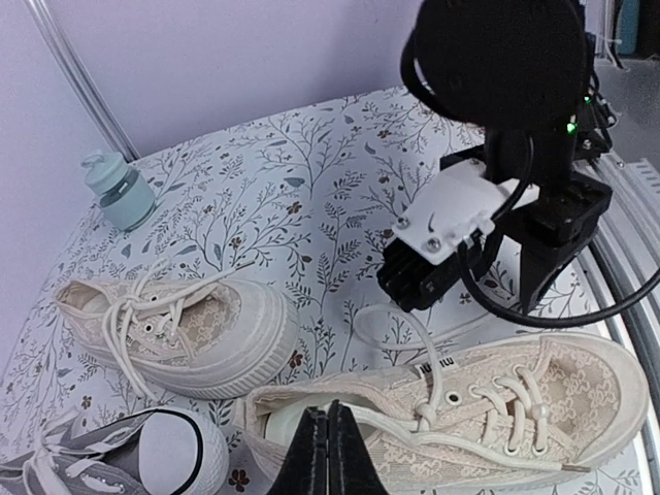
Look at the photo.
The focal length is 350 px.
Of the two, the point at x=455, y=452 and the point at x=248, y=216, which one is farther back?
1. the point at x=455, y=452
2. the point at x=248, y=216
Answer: 2
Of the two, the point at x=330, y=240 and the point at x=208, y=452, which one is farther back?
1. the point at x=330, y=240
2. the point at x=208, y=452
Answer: 1
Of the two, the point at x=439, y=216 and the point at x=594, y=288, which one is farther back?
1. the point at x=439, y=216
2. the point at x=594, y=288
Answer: 2
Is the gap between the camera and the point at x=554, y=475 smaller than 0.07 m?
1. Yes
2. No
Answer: 2
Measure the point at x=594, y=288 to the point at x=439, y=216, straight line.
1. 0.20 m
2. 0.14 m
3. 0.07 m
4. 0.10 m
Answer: 1
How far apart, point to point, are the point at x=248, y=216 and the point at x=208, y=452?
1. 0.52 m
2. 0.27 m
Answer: 2
